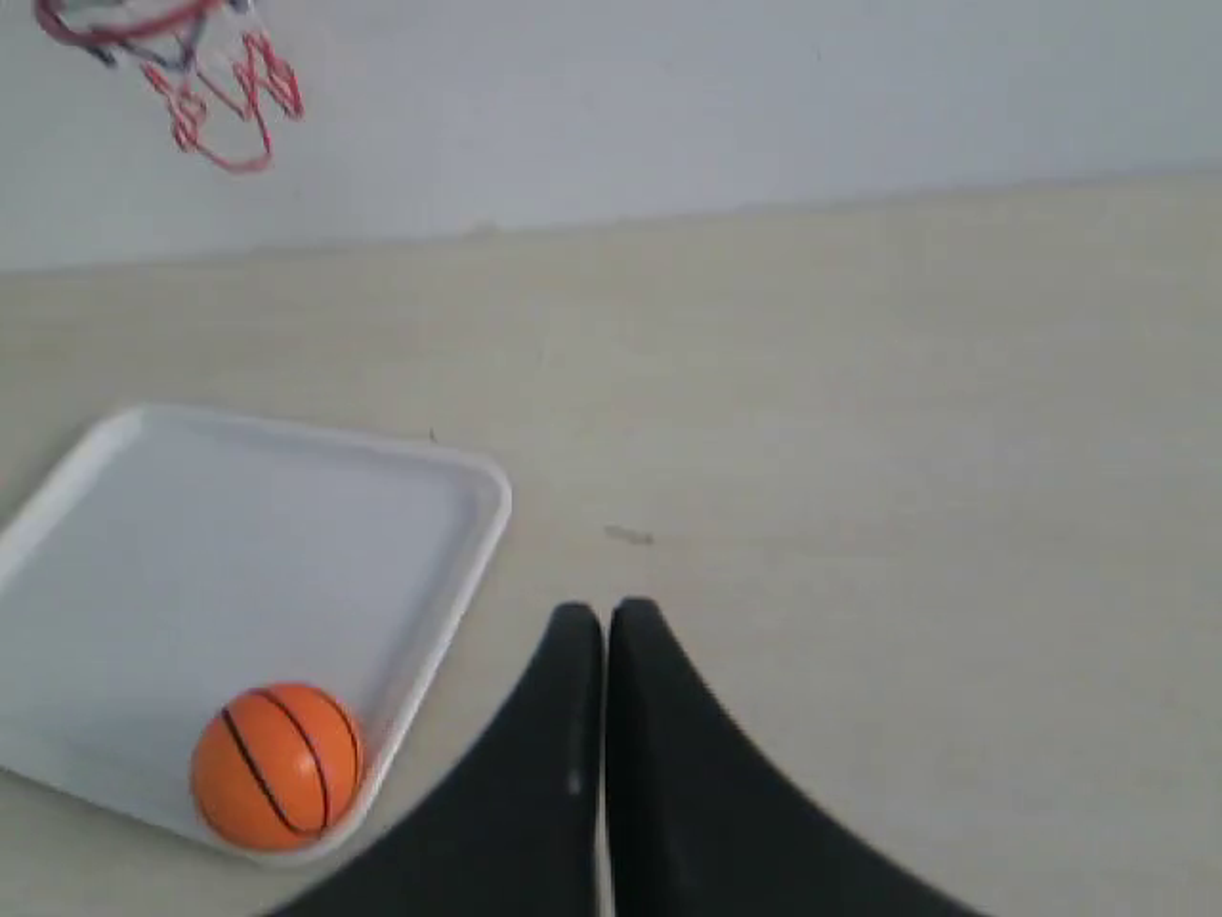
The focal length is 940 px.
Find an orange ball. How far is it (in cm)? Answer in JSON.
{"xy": [279, 767], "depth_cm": 32.1}
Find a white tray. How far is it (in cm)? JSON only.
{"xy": [174, 554], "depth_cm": 46.9}
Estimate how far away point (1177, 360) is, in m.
0.433
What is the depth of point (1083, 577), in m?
0.369
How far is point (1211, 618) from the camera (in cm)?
34.9
